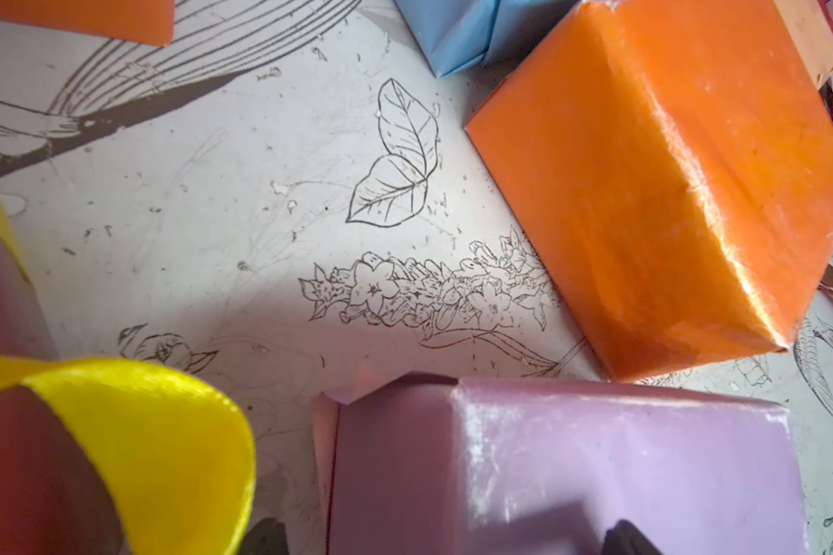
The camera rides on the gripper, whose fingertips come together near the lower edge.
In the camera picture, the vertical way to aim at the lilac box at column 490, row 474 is up.
